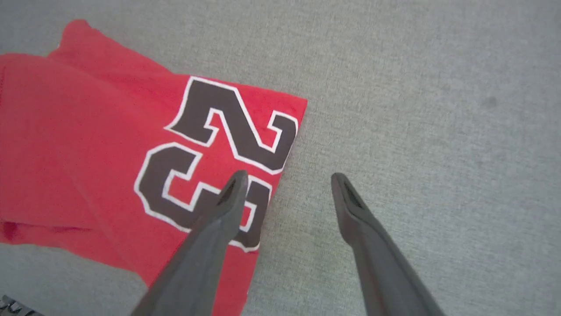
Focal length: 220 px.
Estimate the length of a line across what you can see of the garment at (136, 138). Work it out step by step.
Physical size ≈ 14.8 cm
Endpoints: (94, 260), (161, 66)
Size in pixels = √((161 − 94)² + (260 − 66)²) = 205 px
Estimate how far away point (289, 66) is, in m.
0.16
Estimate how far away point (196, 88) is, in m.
0.15
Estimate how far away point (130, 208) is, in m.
0.13
